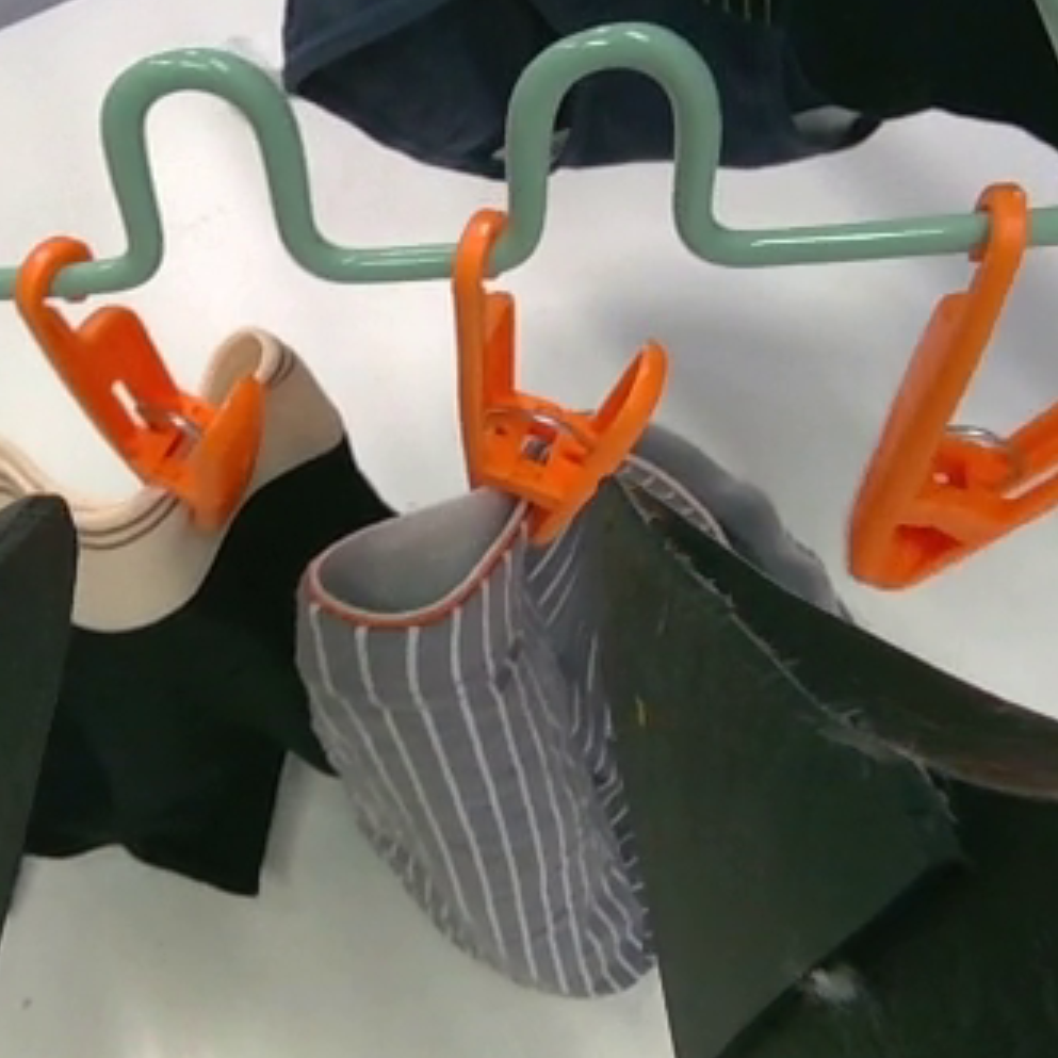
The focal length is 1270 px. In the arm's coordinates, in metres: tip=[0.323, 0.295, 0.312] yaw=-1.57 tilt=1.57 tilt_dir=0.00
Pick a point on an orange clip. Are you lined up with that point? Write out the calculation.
Orange clip: pixel (193, 449)
Spot straight below the gripper: (515, 1044)
Gap right in the image: about -0.030 m
Gap up in the image: about 0.037 m
Image right, in the arm's axes = (cos(yaw), sin(yaw)) = (cos(-1.57), sin(-1.57)) = (0.001, -1.000)
Image up, in the arm's axes = (-sin(yaw), cos(yaw)) = (1.000, 0.001)
Move = gap right * image right + gap up * image up = -0.030 * (0.001, -1.000) + 0.037 * (1.000, 0.001) = (0.037, 0.030) m
Target = tip + move = (0.323, 0.295) + (0.037, 0.030) = (0.360, 0.325) m
Length of the move = sqrt(0.037^2 + 0.030^2) = 0.048 m
Lined up (within 0.02 m)? 0.048 >= 0.02, so no
